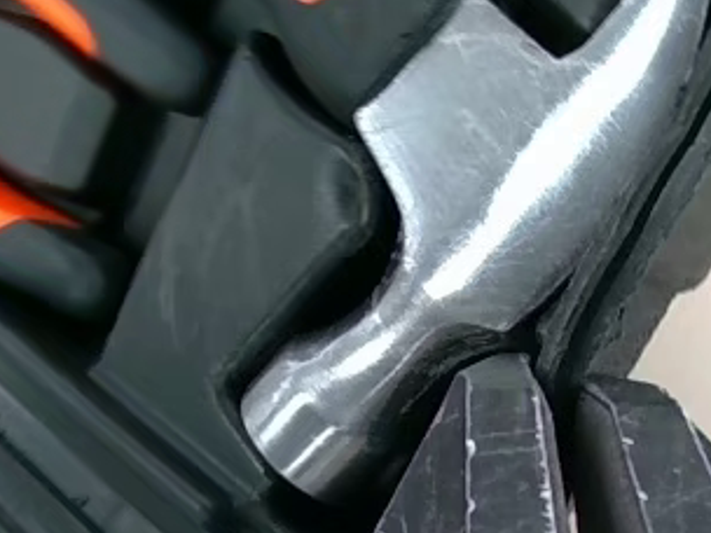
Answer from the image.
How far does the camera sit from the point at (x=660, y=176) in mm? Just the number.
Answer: 95
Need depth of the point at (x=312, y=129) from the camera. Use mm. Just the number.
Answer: 110
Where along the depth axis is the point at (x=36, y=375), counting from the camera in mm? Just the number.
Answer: 131
